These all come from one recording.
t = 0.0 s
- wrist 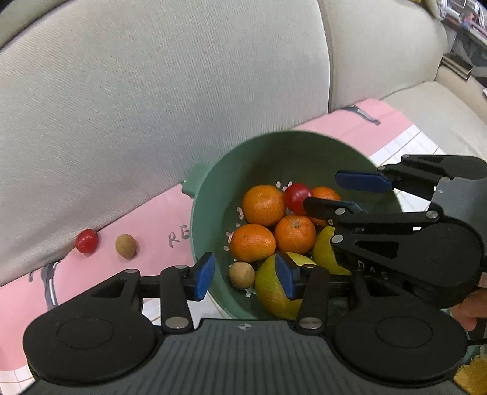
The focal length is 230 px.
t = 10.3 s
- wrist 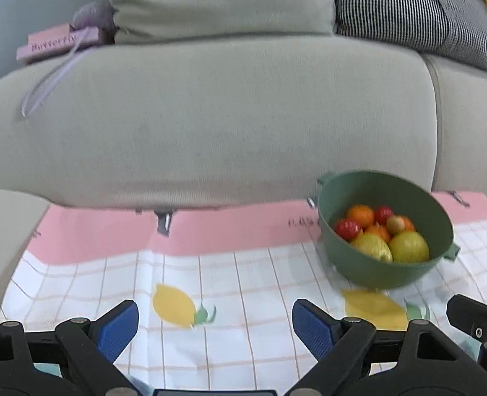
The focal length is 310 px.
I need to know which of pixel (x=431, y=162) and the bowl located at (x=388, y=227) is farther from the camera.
Pixel (x=431, y=162), I'd say.

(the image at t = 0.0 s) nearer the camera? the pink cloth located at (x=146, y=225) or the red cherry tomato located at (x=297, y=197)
That would be the red cherry tomato.

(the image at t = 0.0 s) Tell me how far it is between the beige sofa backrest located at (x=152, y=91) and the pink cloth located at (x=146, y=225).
It's about 15.8 cm.

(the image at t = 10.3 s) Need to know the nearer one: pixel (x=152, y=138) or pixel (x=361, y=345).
Pretty sure it's pixel (x=361, y=345).

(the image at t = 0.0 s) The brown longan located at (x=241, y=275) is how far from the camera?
It's about 19.4 cm away.

